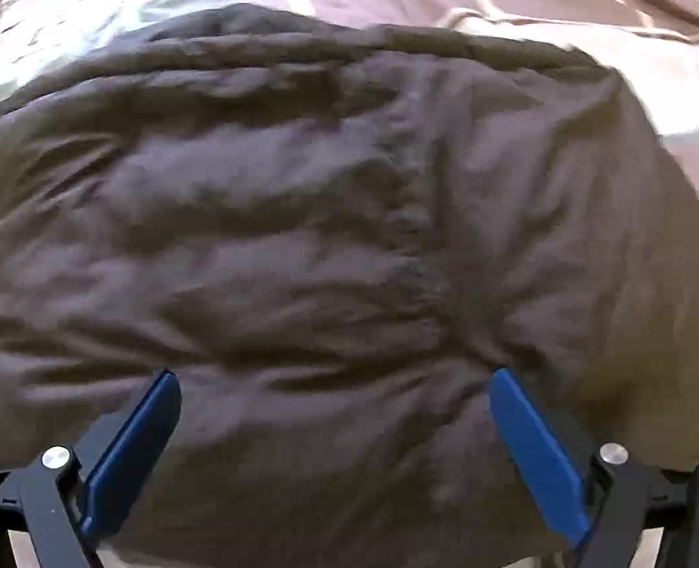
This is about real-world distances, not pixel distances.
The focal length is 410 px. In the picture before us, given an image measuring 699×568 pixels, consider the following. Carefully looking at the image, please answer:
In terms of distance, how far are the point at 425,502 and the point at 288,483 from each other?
0.149ft

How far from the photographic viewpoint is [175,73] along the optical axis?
0.535 feet

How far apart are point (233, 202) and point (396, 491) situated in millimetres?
113

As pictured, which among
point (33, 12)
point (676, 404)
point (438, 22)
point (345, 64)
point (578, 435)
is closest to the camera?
point (578, 435)

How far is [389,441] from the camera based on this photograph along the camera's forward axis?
0.390 feet

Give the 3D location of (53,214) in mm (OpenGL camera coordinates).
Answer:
(-130, 29, -144)

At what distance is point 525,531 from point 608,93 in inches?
7.86

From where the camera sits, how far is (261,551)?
0.119 meters

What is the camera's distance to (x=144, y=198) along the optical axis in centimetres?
14.1

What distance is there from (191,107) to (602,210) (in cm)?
17.1

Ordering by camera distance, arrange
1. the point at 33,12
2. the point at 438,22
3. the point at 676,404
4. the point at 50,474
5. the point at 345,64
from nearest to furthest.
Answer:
1. the point at 50,474
2. the point at 676,404
3. the point at 345,64
4. the point at 438,22
5. the point at 33,12

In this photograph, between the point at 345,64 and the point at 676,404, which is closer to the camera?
the point at 676,404

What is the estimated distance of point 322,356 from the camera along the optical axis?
0.401ft

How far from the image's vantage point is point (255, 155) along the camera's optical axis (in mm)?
146

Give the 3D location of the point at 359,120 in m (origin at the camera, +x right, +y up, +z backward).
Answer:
(0.004, 0.064, -0.151)

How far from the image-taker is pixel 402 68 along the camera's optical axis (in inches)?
6.31

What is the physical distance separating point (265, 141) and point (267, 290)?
0.201 ft

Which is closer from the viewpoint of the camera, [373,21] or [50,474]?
[50,474]

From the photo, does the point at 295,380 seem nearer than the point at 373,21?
Yes

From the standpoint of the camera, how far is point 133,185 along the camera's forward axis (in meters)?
0.144

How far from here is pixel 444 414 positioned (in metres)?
0.122

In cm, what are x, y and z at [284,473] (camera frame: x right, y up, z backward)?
(-2.0, -5.9, -11.7)

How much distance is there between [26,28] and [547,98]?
0.856 meters
